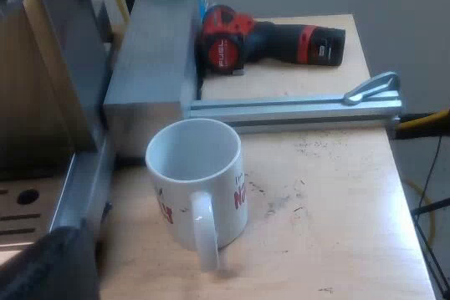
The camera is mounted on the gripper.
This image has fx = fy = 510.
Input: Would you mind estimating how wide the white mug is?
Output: 76 mm wide.
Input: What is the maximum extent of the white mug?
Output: 119 mm end to end.
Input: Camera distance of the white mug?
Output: 480 mm or so.
